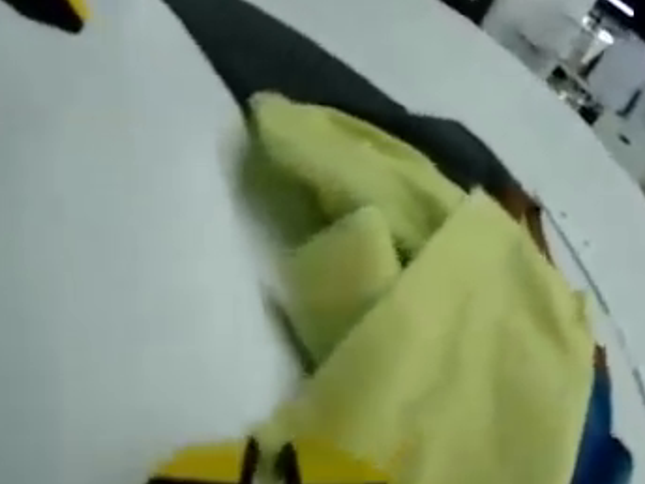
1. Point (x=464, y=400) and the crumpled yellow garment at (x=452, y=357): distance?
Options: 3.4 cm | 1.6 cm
1.6 cm
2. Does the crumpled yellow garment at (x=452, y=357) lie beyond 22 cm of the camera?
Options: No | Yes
No
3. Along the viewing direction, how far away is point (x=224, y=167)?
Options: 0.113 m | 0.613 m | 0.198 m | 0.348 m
0.198 m
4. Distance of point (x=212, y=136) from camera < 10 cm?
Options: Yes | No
No
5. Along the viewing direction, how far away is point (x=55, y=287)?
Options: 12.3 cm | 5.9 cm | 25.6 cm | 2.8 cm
12.3 cm
